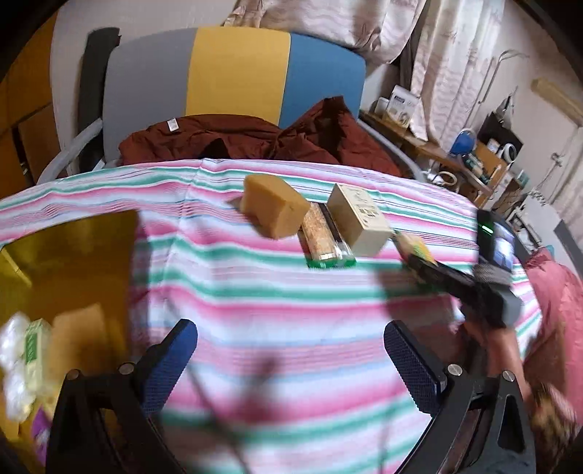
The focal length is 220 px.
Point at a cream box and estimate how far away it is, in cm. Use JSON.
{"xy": [359, 219], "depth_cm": 25.6}
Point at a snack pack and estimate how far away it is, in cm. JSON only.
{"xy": [324, 237], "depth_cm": 26.5}
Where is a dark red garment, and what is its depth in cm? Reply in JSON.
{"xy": [255, 140], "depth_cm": 74.9}
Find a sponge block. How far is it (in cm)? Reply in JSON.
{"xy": [273, 206], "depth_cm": 24.1}
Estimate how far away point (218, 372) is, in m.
0.152
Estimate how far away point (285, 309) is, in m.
0.212
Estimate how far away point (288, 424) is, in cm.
14.0
